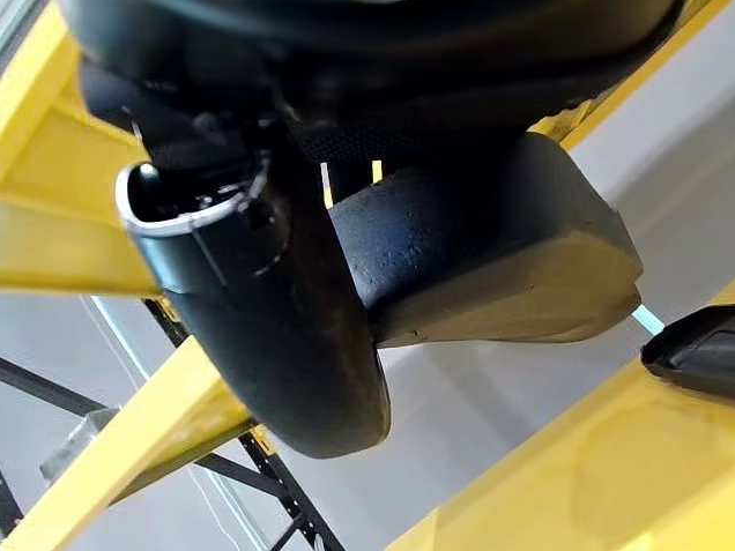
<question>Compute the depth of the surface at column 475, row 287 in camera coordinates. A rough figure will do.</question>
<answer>3 in.</answer>
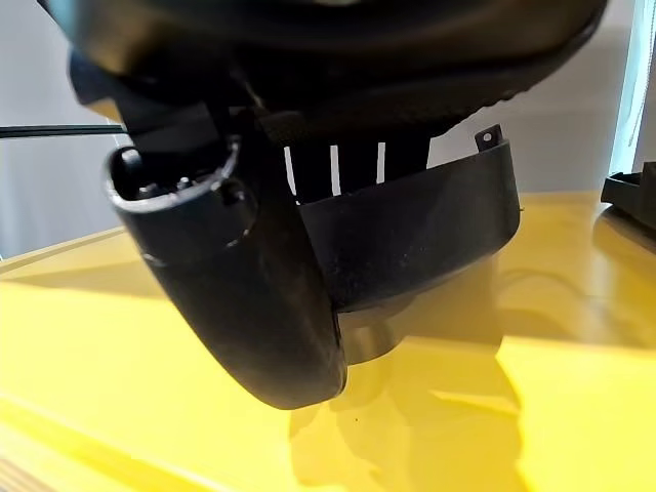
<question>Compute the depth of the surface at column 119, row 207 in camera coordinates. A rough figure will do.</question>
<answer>2 in.</answer>
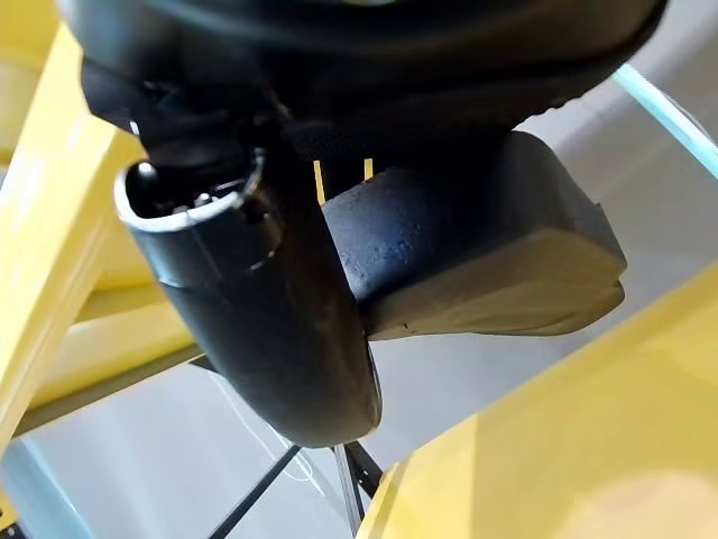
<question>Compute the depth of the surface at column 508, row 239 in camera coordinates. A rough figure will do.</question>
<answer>3 in.</answer>
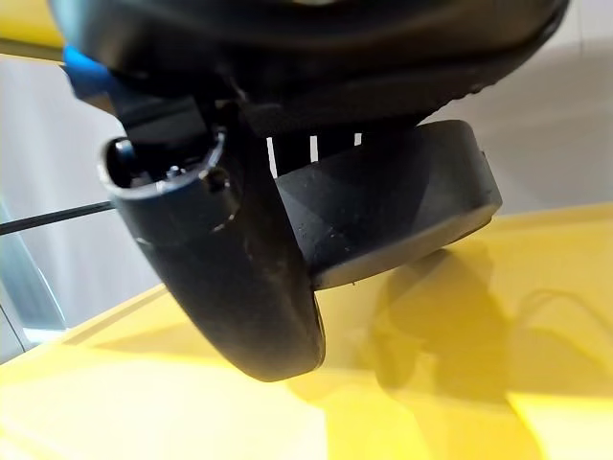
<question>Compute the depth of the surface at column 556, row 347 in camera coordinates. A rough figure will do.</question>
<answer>5 in.</answer>
